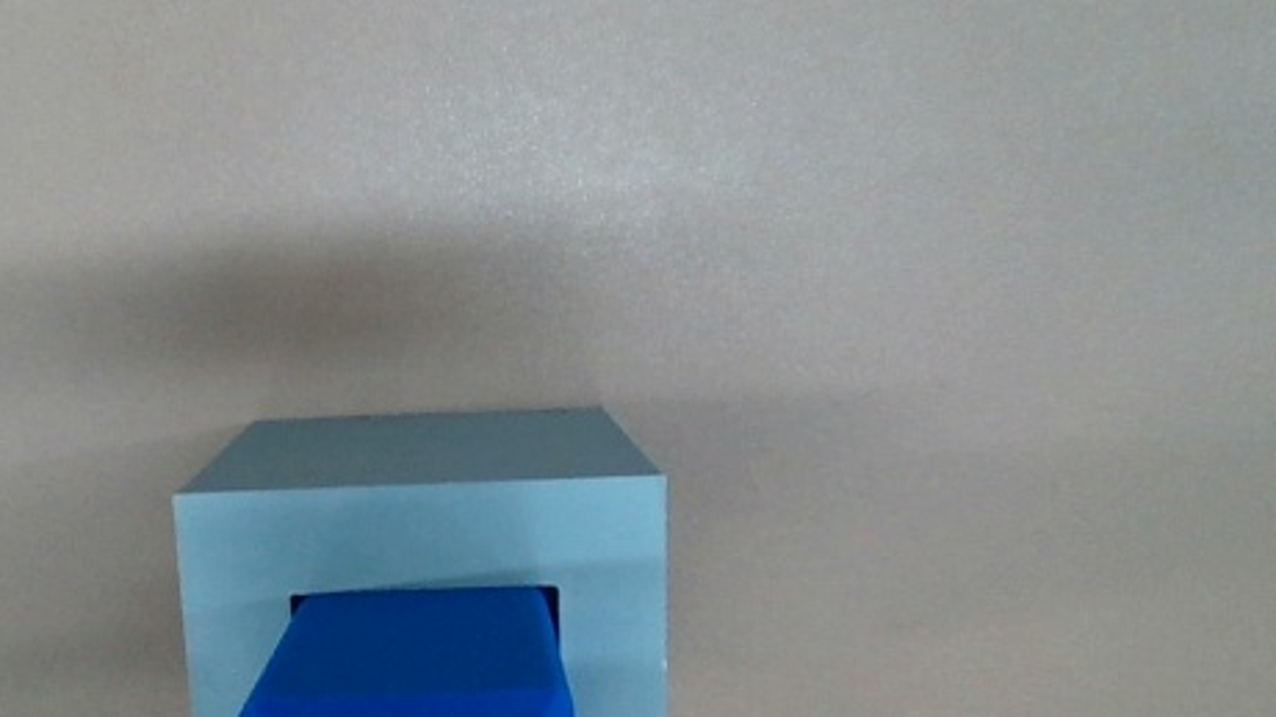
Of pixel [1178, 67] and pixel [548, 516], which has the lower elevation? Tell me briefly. It's pixel [1178, 67].
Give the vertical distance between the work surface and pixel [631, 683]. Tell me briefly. Its height is 77 mm.
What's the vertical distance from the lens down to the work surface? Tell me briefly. The camera is at 270 mm.
